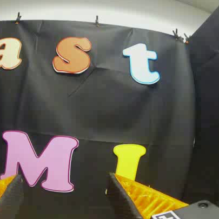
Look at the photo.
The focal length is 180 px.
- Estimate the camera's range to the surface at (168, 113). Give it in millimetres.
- ~847 mm
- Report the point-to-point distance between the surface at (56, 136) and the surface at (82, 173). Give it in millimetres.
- ~217 mm
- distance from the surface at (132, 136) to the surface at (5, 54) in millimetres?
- ~783 mm
